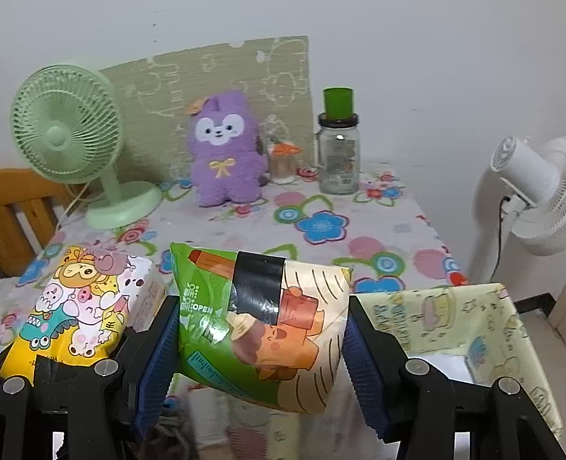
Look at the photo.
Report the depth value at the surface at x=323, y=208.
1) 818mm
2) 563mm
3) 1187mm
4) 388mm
2)
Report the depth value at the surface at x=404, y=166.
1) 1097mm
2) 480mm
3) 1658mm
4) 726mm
4)
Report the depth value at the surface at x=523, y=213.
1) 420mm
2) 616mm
2)
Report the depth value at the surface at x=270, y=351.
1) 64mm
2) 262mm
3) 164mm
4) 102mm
4)
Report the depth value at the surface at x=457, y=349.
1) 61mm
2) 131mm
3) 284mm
3)
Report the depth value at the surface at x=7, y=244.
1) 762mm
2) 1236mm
1)
